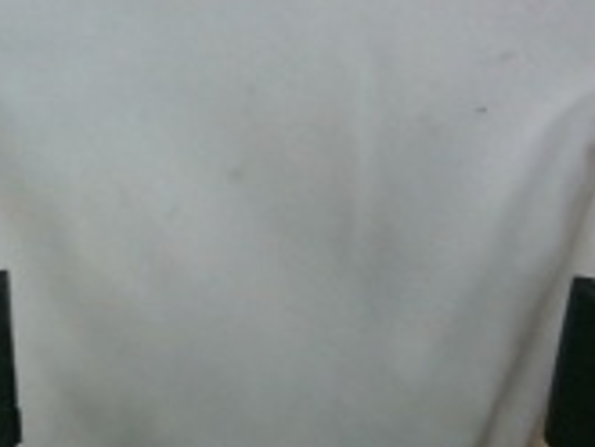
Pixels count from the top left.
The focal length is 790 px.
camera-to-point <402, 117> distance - 6.3 inches
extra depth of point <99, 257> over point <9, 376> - 2.1 inches
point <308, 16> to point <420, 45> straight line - 1.1 inches
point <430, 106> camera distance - 6.3 inches
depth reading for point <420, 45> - 6.7 inches
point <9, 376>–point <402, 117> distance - 3.8 inches
